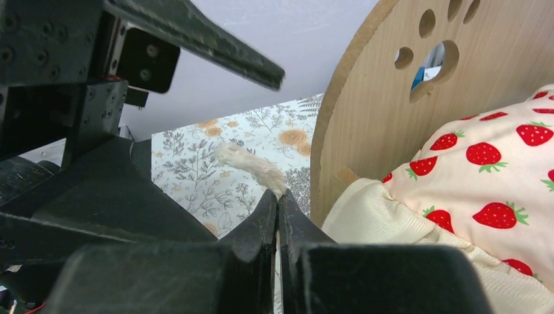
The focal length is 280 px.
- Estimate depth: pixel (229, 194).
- It's roughly 0.375 m from the lens.
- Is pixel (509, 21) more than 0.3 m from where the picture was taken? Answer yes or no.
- No.
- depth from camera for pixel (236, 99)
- Roughly 0.564 m from the viewpoint.
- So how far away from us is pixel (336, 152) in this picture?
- About 0.198 m.
